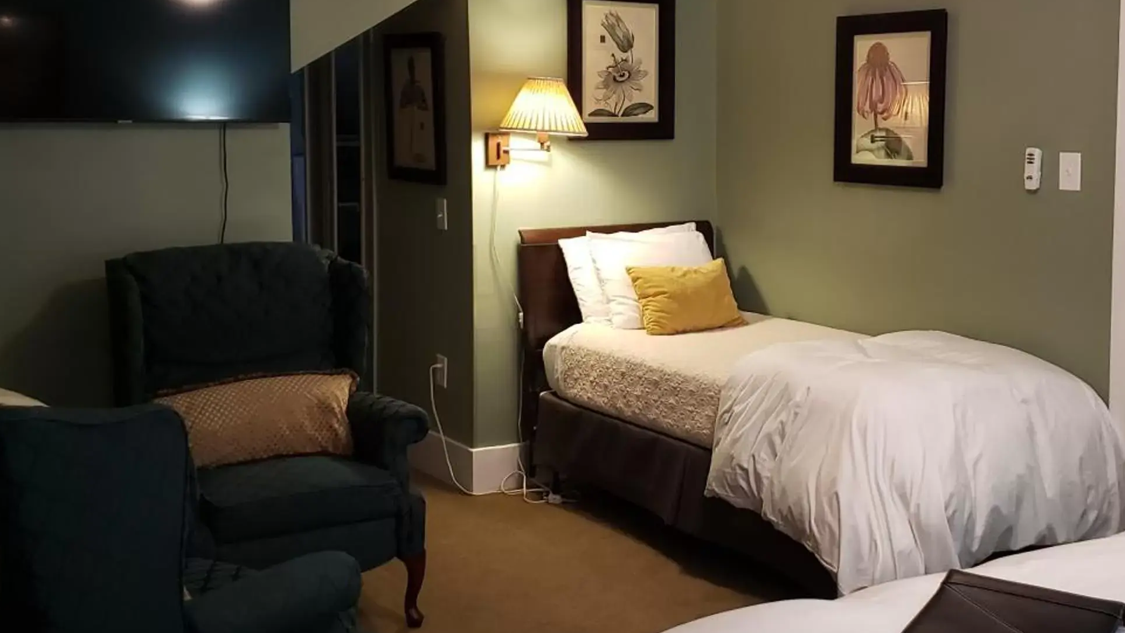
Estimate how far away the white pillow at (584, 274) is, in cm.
492.2
